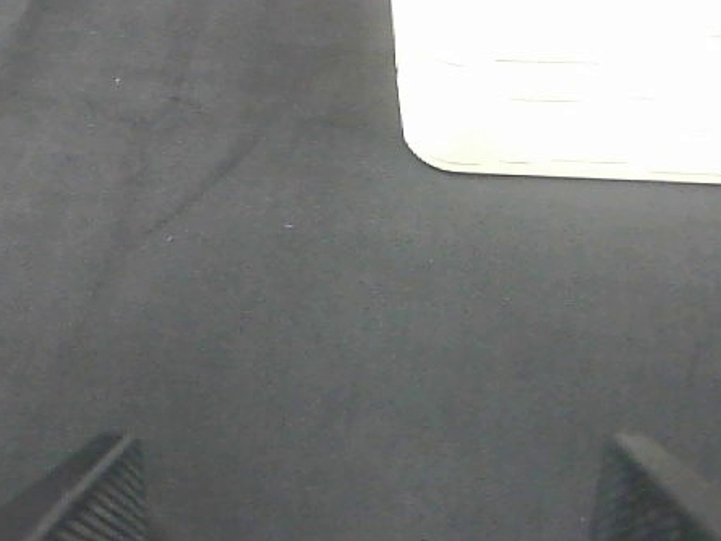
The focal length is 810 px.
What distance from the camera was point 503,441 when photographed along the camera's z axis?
0.351 meters

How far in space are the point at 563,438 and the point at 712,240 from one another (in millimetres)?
139

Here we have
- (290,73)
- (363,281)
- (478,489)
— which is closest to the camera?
(478,489)

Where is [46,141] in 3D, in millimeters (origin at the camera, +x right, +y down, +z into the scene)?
(-175, -72, 456)

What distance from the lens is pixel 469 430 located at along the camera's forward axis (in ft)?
1.162

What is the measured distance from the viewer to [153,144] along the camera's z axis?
0.454m

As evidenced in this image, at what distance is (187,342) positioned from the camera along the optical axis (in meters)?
0.381

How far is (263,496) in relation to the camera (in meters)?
0.339

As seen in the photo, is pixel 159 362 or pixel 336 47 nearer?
pixel 159 362

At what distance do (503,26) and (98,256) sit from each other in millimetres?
225

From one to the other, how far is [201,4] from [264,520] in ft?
1.113

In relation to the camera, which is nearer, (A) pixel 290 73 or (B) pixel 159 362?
(B) pixel 159 362

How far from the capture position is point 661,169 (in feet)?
1.384

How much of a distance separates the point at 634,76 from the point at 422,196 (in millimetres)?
120

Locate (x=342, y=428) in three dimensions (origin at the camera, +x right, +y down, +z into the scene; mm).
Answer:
(-8, 70, 355)

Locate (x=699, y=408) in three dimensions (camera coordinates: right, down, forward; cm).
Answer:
(15.0, 6.1, 35.8)

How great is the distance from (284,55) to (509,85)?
17.1 centimetres

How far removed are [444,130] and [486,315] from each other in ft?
0.319

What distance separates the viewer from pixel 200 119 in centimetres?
46.5

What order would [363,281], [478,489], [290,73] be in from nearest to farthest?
[478,489], [363,281], [290,73]

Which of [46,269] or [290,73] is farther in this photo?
[290,73]

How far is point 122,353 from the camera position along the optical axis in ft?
1.241

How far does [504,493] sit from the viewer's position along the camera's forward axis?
0.338m
